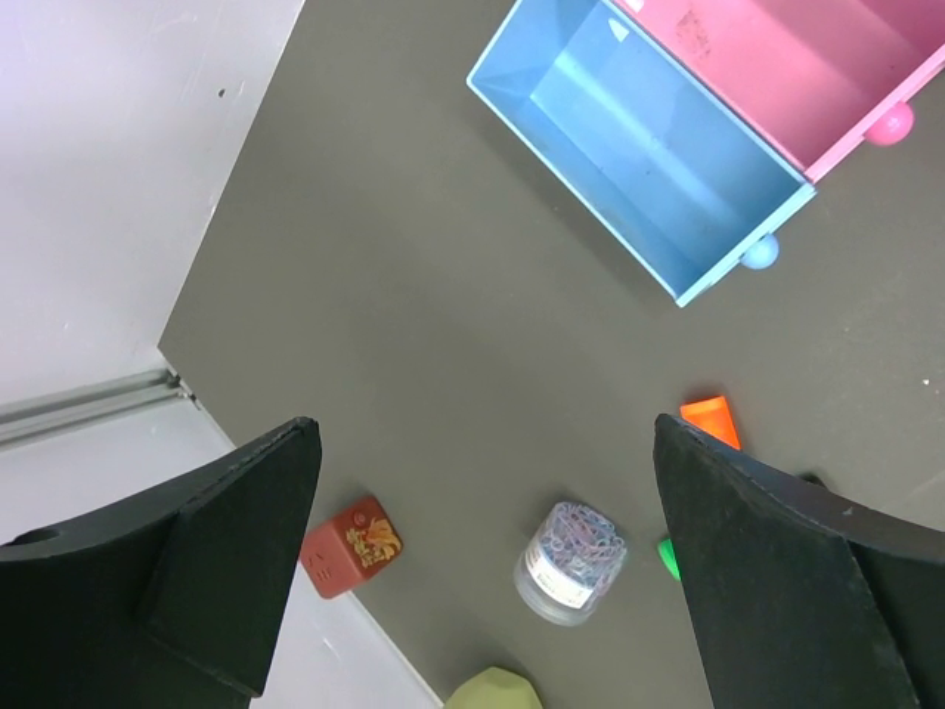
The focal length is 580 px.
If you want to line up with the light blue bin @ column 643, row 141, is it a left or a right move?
Right.
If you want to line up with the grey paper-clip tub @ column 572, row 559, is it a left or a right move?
Right.
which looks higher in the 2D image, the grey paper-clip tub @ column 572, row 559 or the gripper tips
The gripper tips.
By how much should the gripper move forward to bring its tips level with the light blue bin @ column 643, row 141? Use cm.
23.2 centimetres.
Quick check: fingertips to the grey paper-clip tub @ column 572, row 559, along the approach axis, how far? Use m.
0.055 metres.
